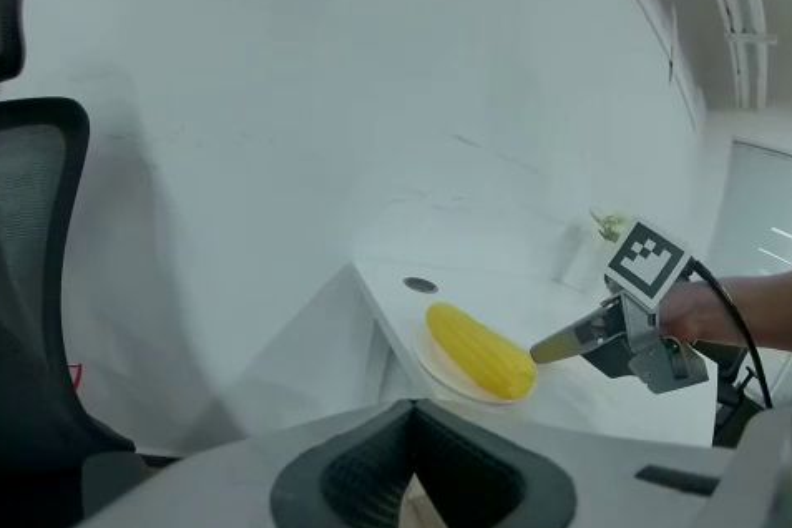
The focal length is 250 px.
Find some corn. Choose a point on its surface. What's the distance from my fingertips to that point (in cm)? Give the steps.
Where the fingertips would meet: pixel (426, 394), depth ~ 11.0 cm
Corn: pixel (488, 359), depth ~ 24.1 cm
Ahead = object depth - fingertip depth = 24.1 - 11.0 = 13.1 cm
Right of the fingertips ~ 7.3 cm
Down from the fingertips ~ 2.8 cm
Straight-line distance = sqrt(ahead**2 + right**2 + down**2) = sqrt(13.1**2 + 7.3**2 + 2.8**2) = 15.3 cm
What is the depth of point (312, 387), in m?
0.649
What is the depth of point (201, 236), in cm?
40.1
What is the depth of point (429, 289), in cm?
48.5
